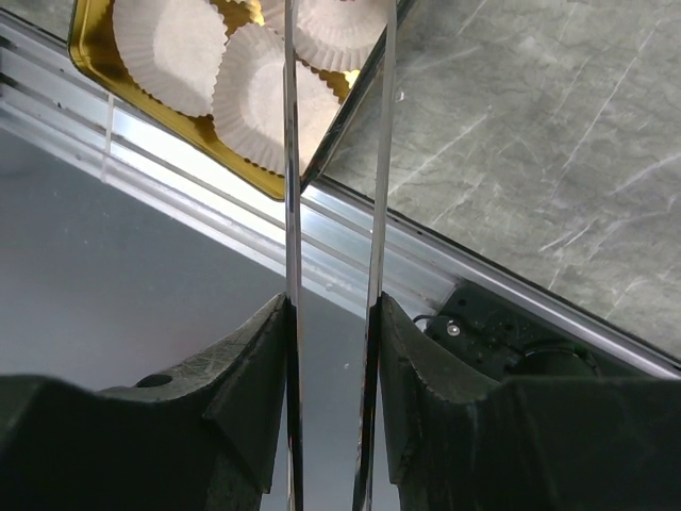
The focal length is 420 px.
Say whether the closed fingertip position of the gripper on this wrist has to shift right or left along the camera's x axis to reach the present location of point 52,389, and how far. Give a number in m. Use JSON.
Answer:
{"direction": "left", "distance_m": 0.020}

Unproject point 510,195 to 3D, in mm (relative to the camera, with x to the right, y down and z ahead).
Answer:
(109, -39, 281)

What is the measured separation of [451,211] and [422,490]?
246mm

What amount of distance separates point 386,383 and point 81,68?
28.2 centimetres

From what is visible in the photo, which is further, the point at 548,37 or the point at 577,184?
the point at 577,184

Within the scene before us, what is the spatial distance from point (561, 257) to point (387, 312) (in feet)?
0.715

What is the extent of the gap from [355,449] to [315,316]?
0.538 ft

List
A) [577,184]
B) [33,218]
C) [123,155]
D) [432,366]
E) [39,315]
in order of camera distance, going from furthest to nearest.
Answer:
[39,315] → [33,218] → [123,155] → [577,184] → [432,366]

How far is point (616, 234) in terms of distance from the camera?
27.5cm

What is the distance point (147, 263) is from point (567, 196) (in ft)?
1.170

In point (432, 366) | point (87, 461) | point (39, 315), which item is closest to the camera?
point (87, 461)

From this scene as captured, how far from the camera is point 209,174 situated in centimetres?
33.5

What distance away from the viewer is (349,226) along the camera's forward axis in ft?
1.060

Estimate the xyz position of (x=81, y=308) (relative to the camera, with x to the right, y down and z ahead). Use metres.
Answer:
(-0.288, 0.059, 0.446)

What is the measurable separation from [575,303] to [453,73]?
185 mm

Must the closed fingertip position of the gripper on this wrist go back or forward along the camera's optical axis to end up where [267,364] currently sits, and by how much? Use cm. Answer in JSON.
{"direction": "back", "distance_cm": 4.4}

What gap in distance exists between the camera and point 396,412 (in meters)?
0.088

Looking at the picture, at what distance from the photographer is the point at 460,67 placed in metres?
0.255

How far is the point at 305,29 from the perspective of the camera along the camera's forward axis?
0.257 metres

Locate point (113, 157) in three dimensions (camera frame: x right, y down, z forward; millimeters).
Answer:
(-199, -81, 350)

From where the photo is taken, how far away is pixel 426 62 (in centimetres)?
25.8

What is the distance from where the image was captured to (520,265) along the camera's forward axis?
30.1 centimetres

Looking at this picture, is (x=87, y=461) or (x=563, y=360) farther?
(x=563, y=360)

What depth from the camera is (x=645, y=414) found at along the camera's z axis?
0.103 ft

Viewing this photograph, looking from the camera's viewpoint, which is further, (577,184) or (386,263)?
(386,263)

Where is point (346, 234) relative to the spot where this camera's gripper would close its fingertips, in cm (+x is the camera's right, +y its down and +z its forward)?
(0.3, -3.3, 17.8)

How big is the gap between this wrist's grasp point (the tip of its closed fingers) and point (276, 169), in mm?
172
